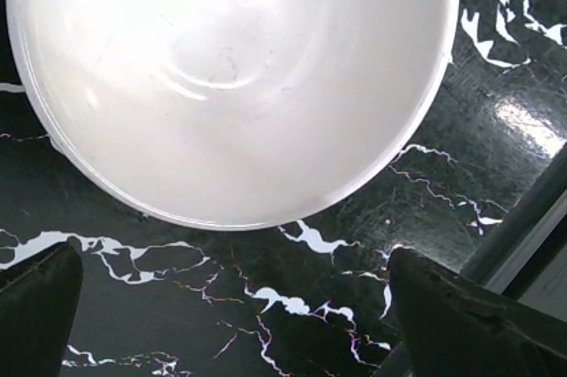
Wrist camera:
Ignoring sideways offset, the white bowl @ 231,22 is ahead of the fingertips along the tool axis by 3.0 inches.
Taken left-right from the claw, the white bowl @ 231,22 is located 0.1 inches to the left.
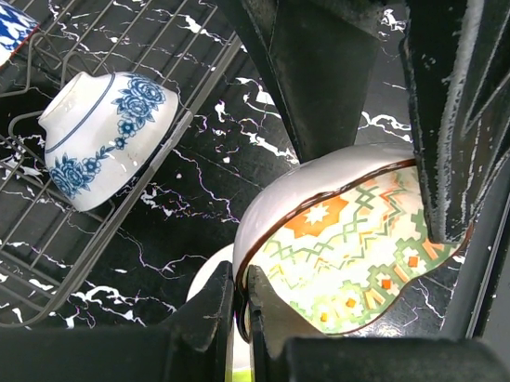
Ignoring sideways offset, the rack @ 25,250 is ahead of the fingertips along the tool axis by 4.1 inches.
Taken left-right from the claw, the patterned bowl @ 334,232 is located 1.6 inches to the right.
